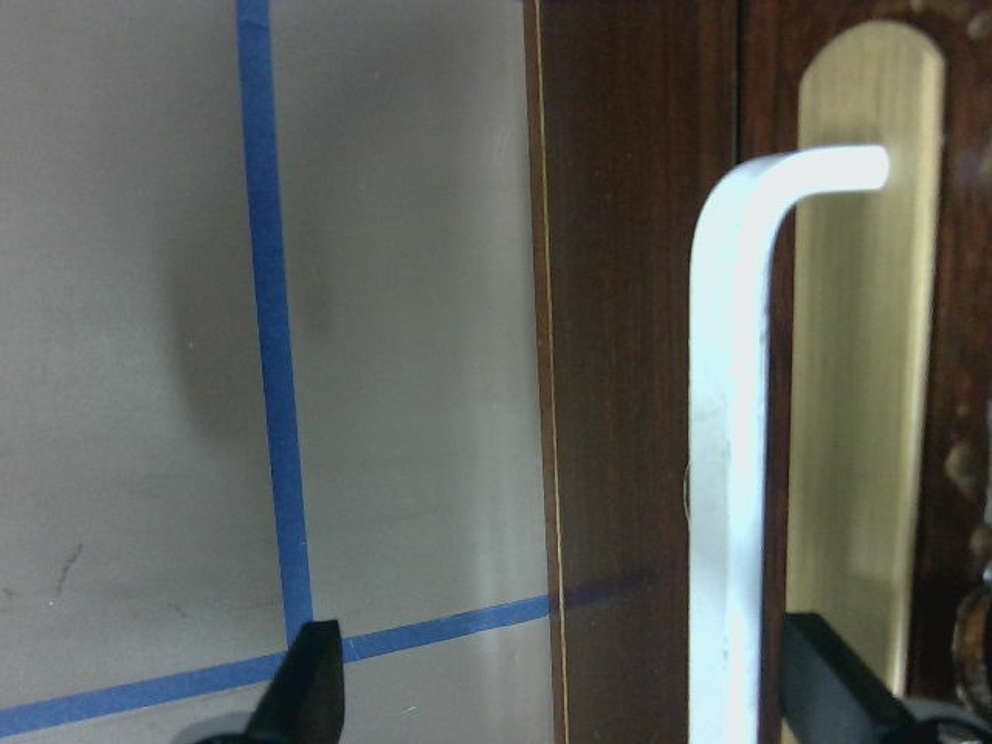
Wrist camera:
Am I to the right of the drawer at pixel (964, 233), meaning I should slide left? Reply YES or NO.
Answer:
NO
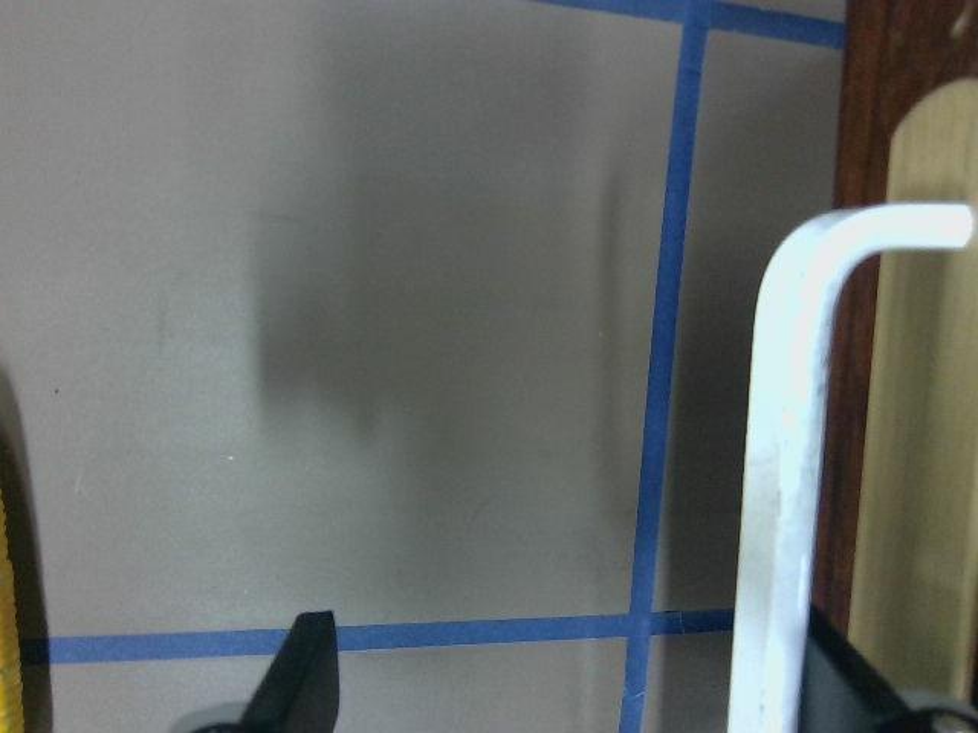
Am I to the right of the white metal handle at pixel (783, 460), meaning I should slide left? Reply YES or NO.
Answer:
NO
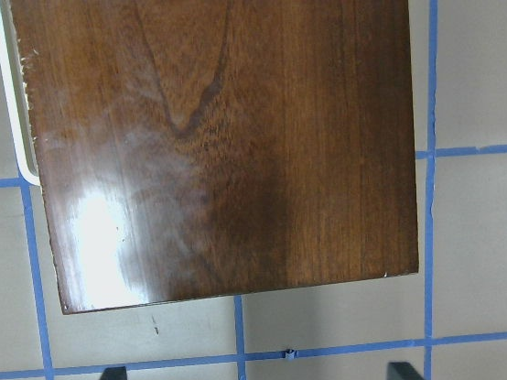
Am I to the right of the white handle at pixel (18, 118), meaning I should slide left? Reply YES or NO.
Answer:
YES
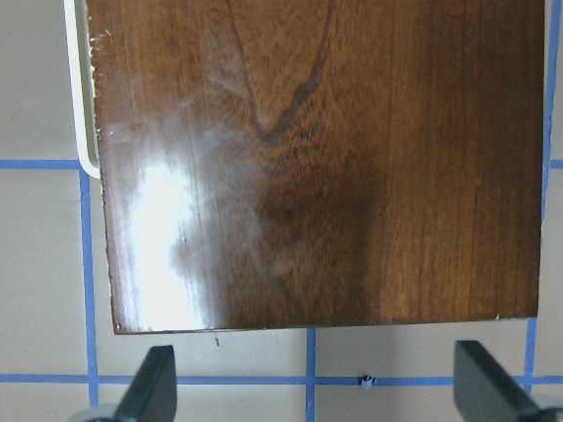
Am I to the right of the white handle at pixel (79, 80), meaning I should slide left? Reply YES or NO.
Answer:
YES
